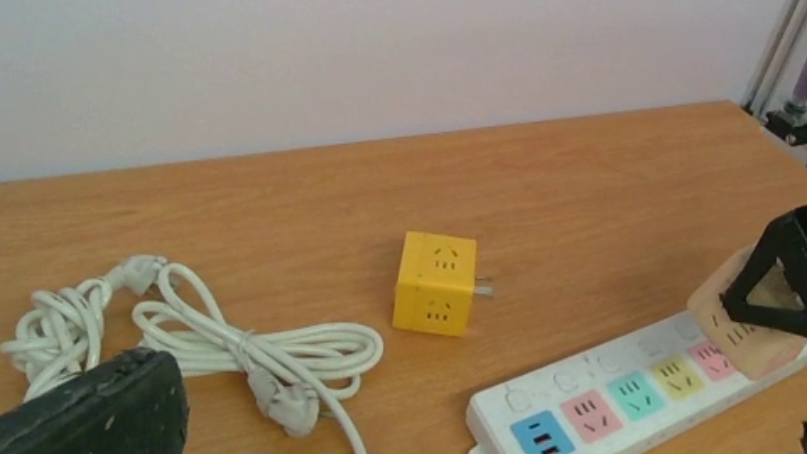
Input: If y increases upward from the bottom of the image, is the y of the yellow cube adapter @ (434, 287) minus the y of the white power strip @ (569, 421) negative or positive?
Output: Positive.
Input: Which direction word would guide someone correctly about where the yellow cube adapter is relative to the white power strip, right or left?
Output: Left.
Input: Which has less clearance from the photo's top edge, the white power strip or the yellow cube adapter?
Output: The yellow cube adapter.
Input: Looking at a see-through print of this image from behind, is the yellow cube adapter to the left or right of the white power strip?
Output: Right.
